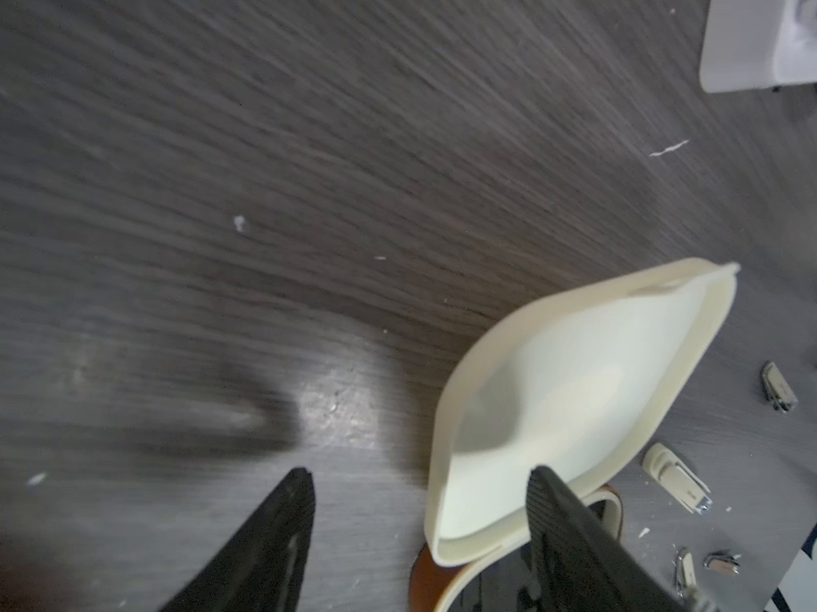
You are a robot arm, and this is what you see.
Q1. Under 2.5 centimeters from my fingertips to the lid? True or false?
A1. False

